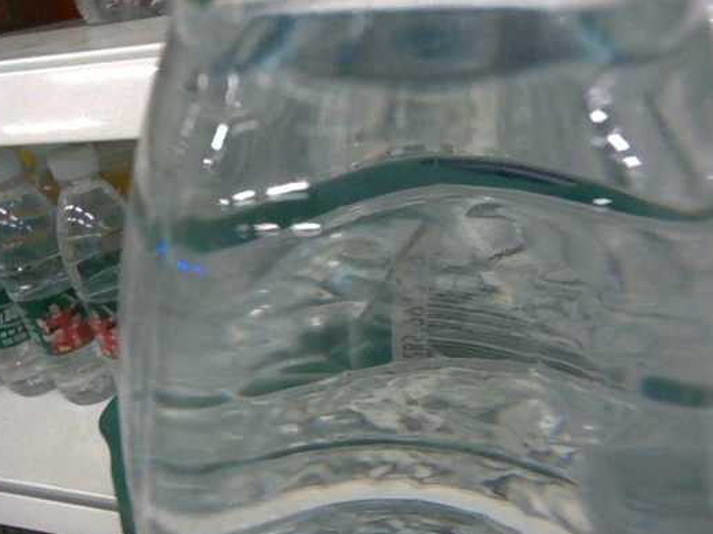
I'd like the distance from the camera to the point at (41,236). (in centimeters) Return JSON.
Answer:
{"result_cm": 40.5}
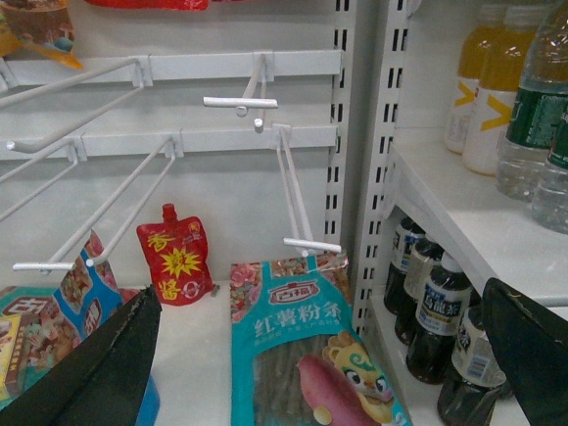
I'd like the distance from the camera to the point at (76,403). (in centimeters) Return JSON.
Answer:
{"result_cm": 6.4}
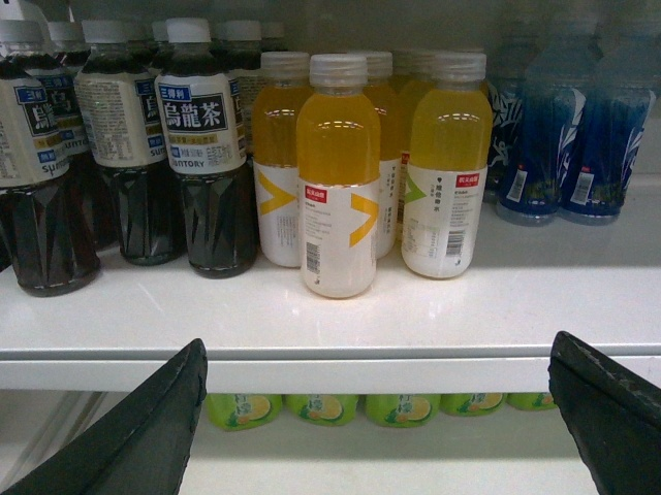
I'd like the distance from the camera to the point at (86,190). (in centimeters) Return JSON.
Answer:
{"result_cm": 38.0}
